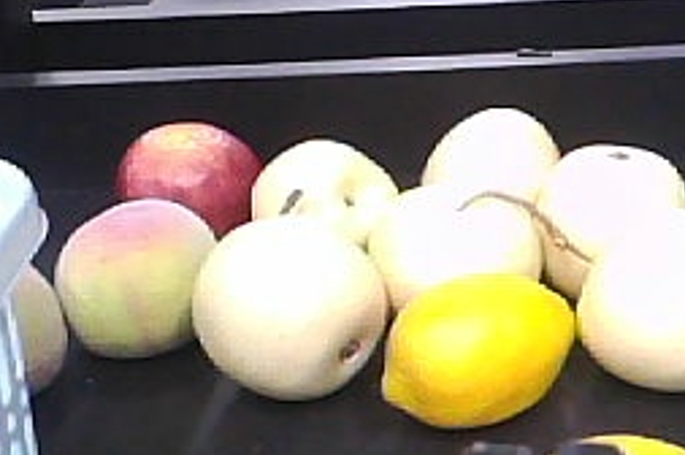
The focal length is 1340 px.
The width of the apple at [288, 304] is 84 mm.
From the lens, the apple at [288, 304] is about 585 mm away.
